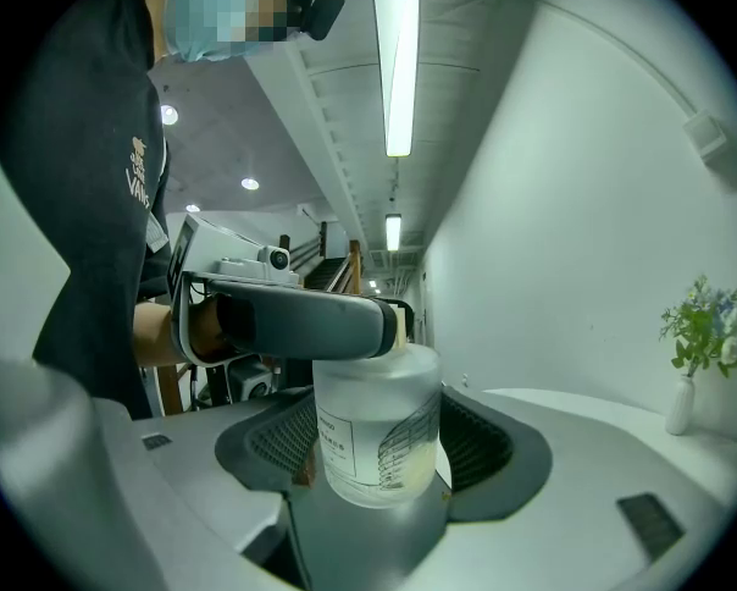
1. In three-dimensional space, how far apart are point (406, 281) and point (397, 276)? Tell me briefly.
About 0.9ft.
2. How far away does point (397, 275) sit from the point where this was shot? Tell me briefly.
About 14.2ft from the camera.
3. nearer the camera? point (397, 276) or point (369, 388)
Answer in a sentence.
Point (369, 388) is nearer the lens.
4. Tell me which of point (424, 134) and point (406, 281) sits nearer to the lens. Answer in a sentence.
I'd say point (424, 134).
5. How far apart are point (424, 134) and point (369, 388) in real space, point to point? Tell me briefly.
Best guess: 6.9ft.
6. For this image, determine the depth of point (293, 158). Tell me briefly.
Approximately 6.3ft.
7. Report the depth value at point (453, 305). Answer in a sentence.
It's 6.8ft away.
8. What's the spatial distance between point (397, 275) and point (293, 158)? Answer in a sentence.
I get 10.4ft.
